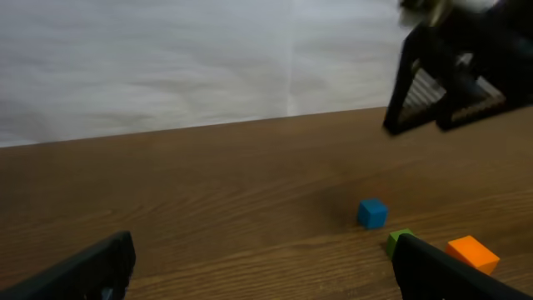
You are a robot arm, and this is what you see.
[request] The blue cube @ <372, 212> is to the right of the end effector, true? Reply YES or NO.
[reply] YES
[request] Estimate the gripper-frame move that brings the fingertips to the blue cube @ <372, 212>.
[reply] right 129 mm; down 148 mm; forward 209 mm
